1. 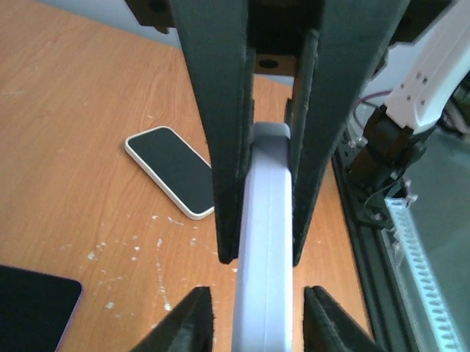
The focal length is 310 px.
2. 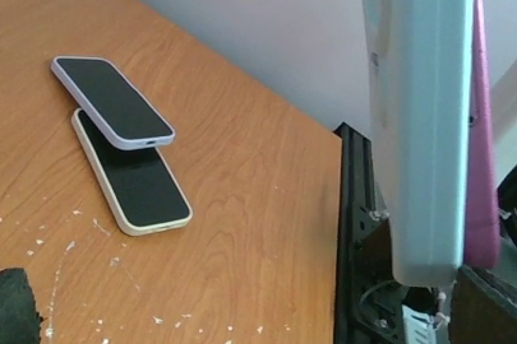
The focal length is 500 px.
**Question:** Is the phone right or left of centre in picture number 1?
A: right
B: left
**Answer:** B

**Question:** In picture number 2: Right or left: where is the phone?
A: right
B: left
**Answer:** B

